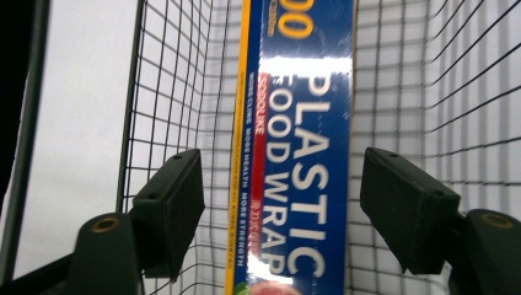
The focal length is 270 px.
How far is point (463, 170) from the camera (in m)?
0.14
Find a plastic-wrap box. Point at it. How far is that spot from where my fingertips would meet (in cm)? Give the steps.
Where the fingertips would meet: pixel (281, 162), depth ≈ 11.2 cm
Plastic-wrap box: pixel (295, 148), depth ≈ 11.1 cm
Ahead = object depth - fingertip depth = 11.1 - 11.2 = -0.1 cm
Right of the fingertips ≈ 0.6 cm
Down from the fingertips ≈ -0.6 cm
Distance = √(ahead² + right² + down²) = √((-0.1)² + 0.6² + (-0.6)²) = 0.9 cm
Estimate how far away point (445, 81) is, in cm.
14.8
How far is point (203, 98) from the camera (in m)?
0.20
